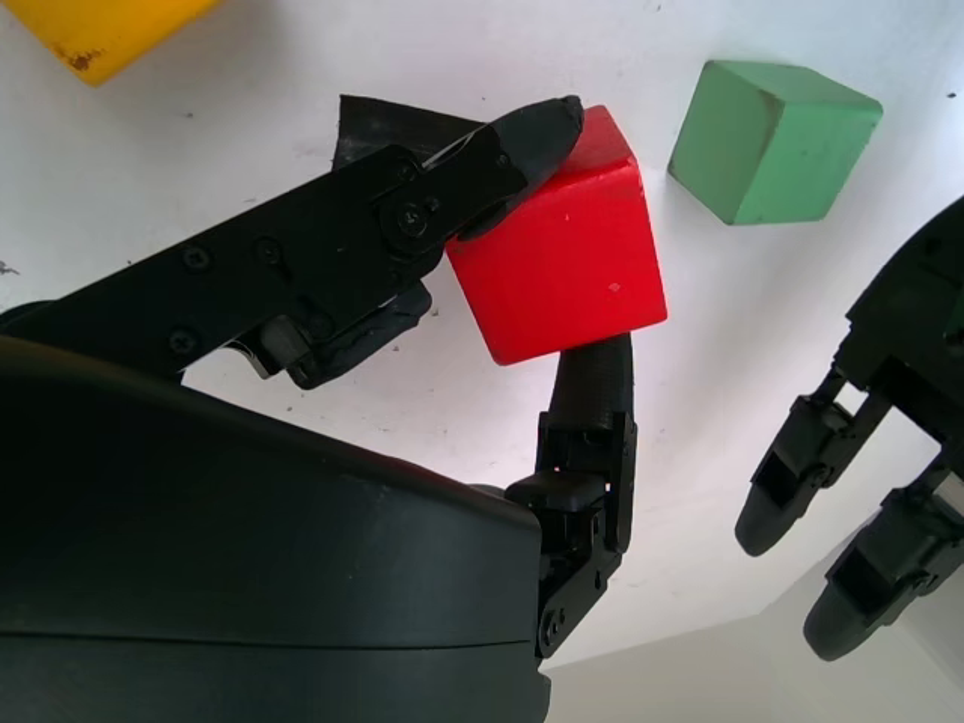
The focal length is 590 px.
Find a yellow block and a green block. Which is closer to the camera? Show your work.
Yellow block: pixel (95, 36), depth ≈ 11.8 cm
Green block: pixel (774, 136), depth ≈ 20.3 cm
Depths: 11.8 < 20.3
Closer: yellow block
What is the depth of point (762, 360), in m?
0.384
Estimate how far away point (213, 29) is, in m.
0.165
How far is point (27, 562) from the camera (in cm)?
4.4
